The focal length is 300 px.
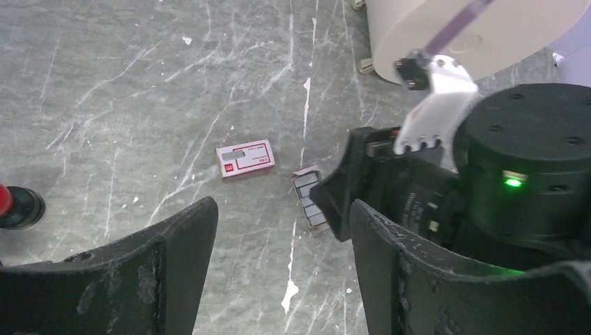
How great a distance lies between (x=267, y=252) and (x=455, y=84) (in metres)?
0.275

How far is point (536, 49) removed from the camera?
1.335 ft

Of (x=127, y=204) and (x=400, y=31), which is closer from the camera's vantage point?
(x=127, y=204)

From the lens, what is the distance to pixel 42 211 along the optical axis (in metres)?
0.306

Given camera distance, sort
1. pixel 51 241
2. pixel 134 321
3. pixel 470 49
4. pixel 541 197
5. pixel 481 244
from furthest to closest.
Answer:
1. pixel 470 49
2. pixel 51 241
3. pixel 481 244
4. pixel 541 197
5. pixel 134 321

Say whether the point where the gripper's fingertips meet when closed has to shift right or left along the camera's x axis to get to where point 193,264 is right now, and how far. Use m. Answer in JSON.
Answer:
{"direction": "left", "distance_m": 0.032}

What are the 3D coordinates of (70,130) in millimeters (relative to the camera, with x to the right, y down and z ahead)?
(-253, -44, 334)

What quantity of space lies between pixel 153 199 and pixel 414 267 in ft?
1.097

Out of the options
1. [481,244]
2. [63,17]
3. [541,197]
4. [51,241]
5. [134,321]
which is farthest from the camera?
[63,17]

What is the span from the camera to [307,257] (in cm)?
39.0

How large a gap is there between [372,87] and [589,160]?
405 mm

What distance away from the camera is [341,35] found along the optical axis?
19.73 inches

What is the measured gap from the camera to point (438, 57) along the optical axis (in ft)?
0.700

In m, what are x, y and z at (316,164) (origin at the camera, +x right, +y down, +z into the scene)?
(0.031, -0.007, 0.427)

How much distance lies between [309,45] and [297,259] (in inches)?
12.77

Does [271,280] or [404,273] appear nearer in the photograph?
[404,273]

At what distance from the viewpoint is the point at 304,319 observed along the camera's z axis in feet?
1.210

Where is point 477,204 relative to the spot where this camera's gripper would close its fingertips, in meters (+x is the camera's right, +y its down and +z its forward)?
(0.100, 0.001, 0.005)

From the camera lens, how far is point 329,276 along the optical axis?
1.292ft

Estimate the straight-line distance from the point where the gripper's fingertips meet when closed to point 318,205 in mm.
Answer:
163

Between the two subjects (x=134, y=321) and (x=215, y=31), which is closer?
(x=134, y=321)

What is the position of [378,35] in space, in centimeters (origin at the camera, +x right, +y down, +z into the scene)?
(11.0, -17.6, 39.4)

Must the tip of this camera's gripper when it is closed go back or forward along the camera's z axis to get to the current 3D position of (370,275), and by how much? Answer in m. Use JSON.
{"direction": "back", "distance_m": 0.039}

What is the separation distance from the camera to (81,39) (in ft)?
1.188

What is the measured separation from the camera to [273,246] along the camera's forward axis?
37.9 cm

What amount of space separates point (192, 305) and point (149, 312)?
0.037 m

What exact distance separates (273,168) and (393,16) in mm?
238
